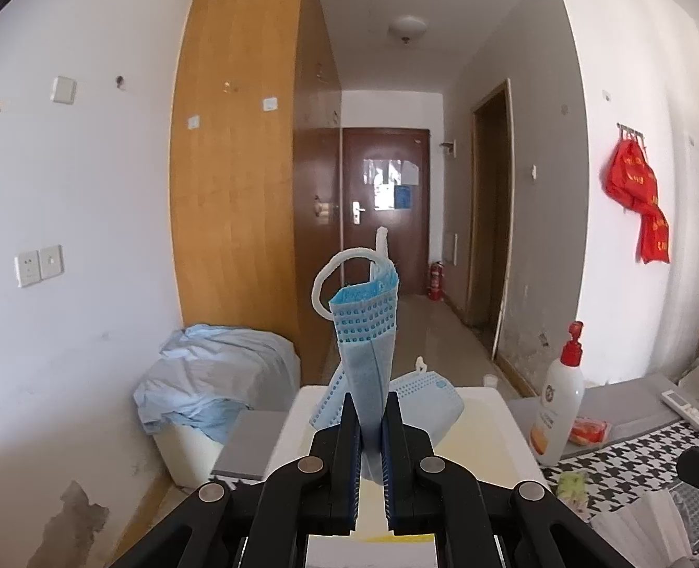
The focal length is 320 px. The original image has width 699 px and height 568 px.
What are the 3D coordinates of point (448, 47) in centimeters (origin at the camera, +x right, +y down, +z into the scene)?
(79.5, -208.7, 213.2)

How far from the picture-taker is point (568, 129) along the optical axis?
1145 mm

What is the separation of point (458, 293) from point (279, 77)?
2.612 metres

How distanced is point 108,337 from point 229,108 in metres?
1.016

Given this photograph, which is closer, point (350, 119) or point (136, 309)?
point (136, 309)

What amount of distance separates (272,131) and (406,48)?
1977mm

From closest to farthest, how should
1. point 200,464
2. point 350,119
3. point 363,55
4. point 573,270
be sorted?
point 200,464 → point 573,270 → point 363,55 → point 350,119

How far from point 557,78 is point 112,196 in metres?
2.024

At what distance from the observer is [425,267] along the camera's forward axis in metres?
3.812

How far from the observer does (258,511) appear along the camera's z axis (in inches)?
2.22

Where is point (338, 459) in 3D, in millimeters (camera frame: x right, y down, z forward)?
(-4, 48, 79)

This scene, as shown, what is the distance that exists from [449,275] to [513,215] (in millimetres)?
1591

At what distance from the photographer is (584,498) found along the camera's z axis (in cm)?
22.8

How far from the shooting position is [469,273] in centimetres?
278.8

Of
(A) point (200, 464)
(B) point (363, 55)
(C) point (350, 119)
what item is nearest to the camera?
(A) point (200, 464)

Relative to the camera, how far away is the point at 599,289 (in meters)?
1.160

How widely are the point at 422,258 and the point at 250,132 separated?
114.99 inches

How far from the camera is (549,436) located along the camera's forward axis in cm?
31.5

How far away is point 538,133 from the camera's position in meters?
1.434

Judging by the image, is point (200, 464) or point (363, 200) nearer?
point (200, 464)

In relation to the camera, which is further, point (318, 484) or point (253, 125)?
point (253, 125)

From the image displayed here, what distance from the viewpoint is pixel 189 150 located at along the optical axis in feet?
3.970

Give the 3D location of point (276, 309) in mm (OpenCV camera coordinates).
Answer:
(-318, 106, 1369)
